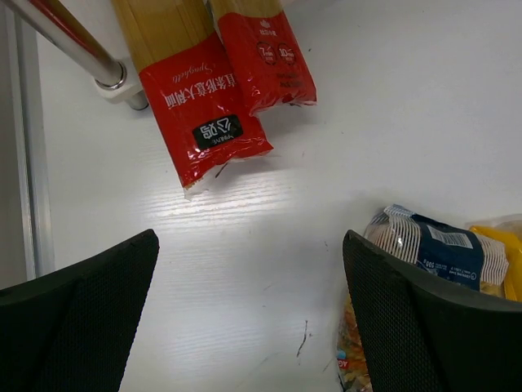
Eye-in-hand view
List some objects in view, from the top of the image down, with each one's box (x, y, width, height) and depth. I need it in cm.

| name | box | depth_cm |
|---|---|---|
| red spaghetti package | [210, 0, 106, 115] | 25.3 |
| metal rod | [0, 0, 148, 110] | 19.9 |
| red spaghetti package | [139, 32, 133, 157] | 26.8 |
| yellow plastic bag | [470, 225, 52, 77] | 32.3 |

